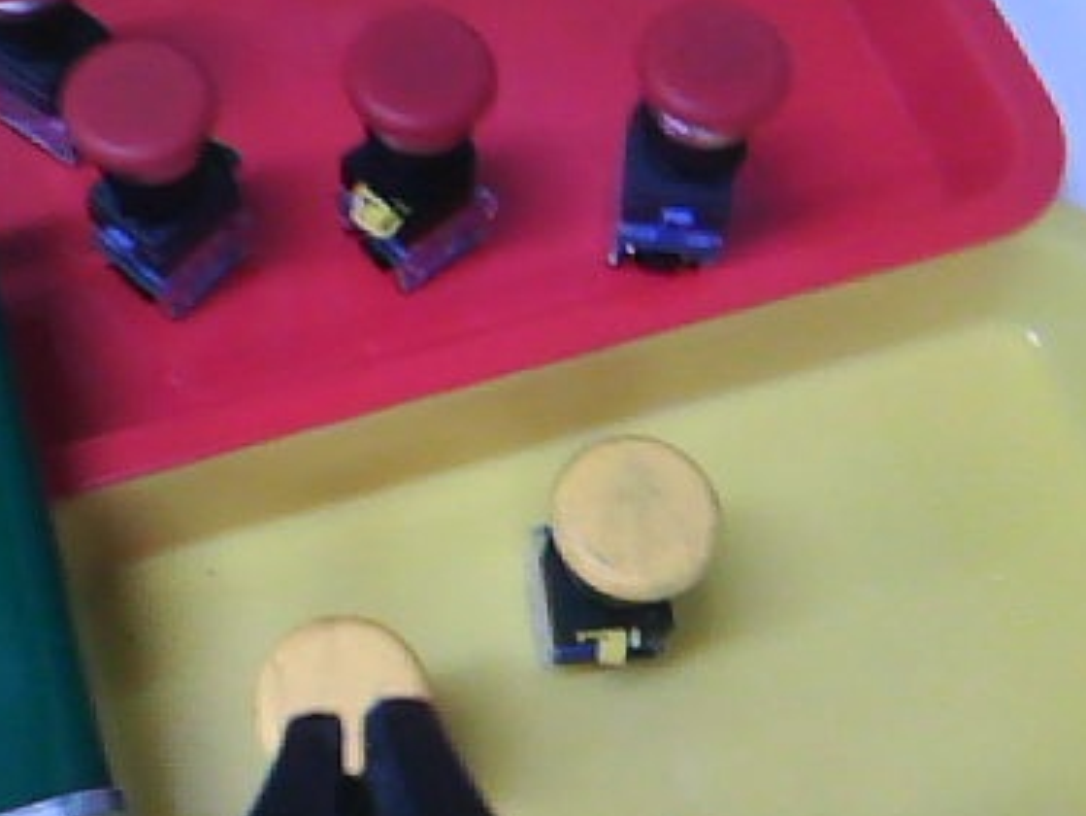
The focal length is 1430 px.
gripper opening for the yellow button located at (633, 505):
1.4 in
